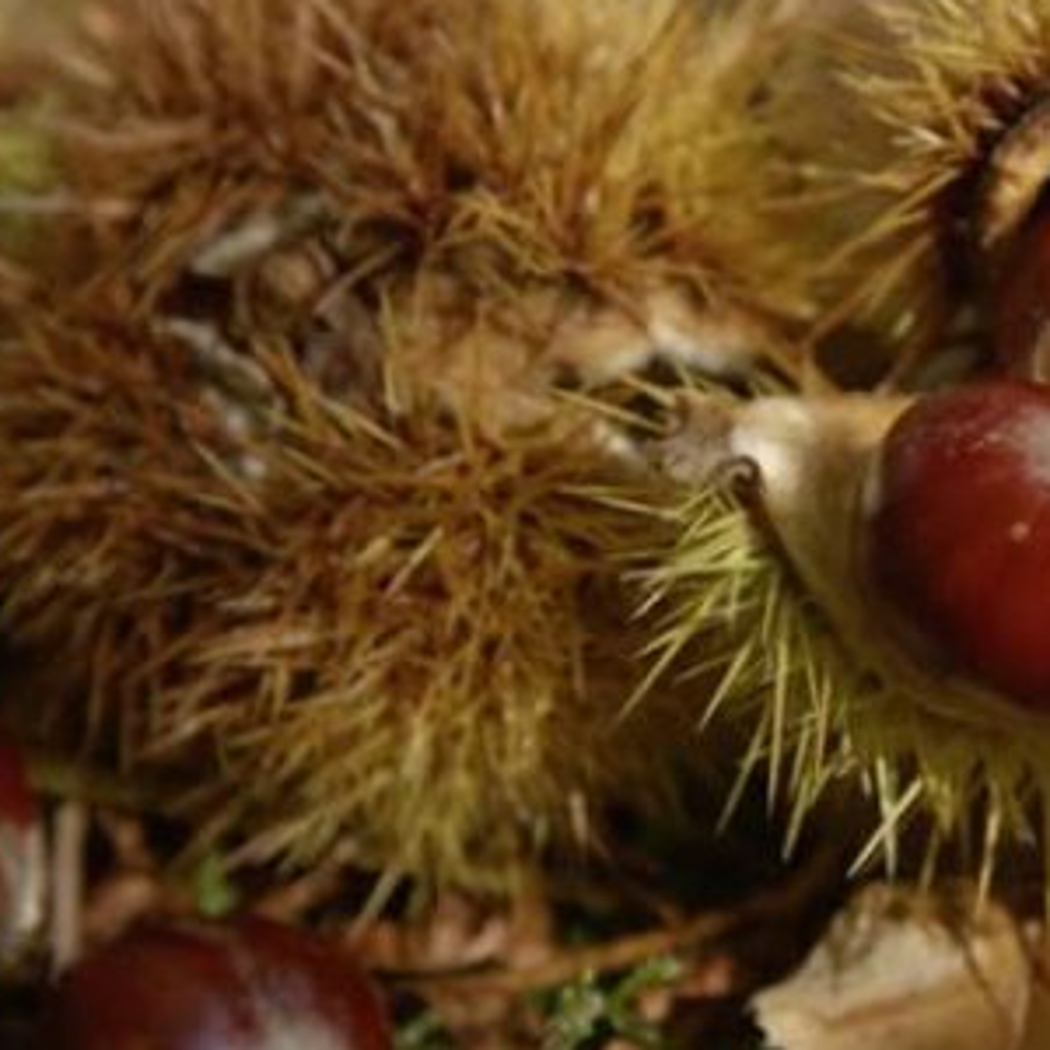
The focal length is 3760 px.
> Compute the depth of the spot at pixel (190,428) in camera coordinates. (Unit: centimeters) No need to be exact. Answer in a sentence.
From where the picture was taken, the spot at pixel (190,428) is about 30 cm away.
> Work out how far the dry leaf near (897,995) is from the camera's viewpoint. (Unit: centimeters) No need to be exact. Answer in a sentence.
The distance from the camera to the dry leaf near (897,995) is 29 cm.
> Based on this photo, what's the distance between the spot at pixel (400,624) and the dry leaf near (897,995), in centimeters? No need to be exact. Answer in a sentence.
The 3D distance between the spot at pixel (400,624) and the dry leaf near (897,995) comes to 5 cm.
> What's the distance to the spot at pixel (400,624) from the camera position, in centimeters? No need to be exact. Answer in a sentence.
The distance between the lens and the spot at pixel (400,624) is 29 cm.
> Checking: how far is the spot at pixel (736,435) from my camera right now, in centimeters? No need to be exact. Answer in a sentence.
Along the camera's viewing axis, the spot at pixel (736,435) is 28 cm out.
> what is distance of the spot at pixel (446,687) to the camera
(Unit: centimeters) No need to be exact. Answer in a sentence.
The distance from the camera to the spot at pixel (446,687) is 29 cm.
